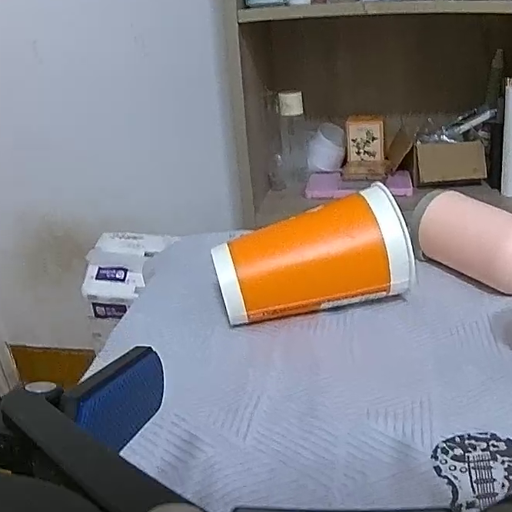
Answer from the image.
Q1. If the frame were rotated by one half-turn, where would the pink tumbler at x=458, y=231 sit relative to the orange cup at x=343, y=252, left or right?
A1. left

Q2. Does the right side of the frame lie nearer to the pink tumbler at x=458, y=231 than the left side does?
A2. yes

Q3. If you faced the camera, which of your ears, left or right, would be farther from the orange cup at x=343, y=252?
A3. right

